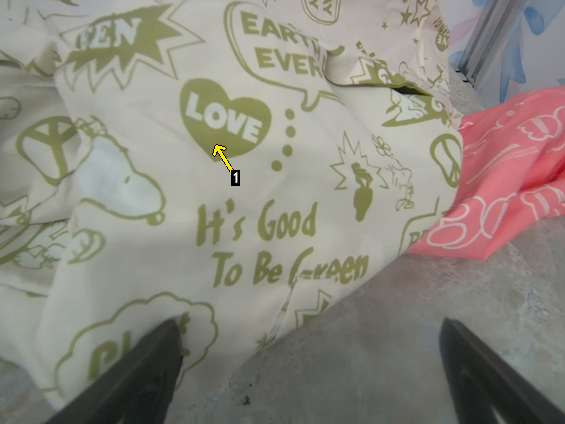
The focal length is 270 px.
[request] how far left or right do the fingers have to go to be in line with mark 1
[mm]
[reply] 30 to the left
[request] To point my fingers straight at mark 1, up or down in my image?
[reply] up
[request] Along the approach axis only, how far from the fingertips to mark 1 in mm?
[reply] 23
